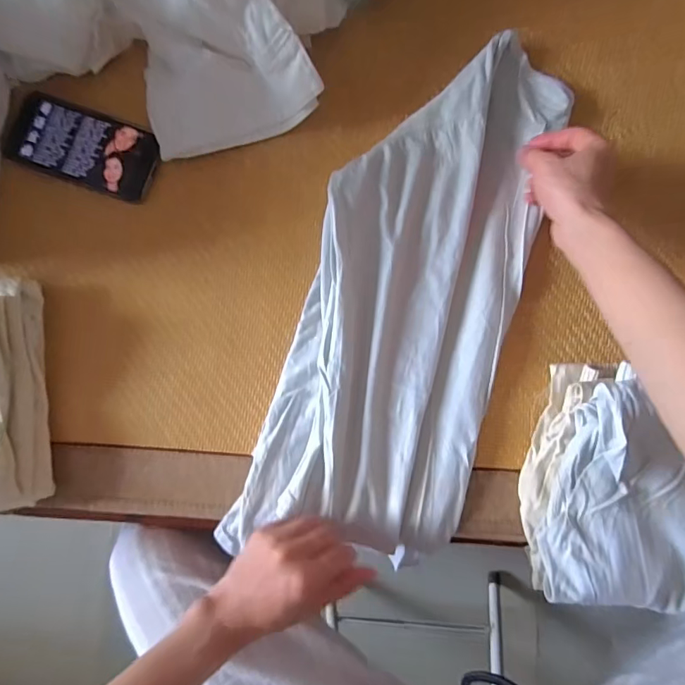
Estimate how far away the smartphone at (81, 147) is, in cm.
45.7
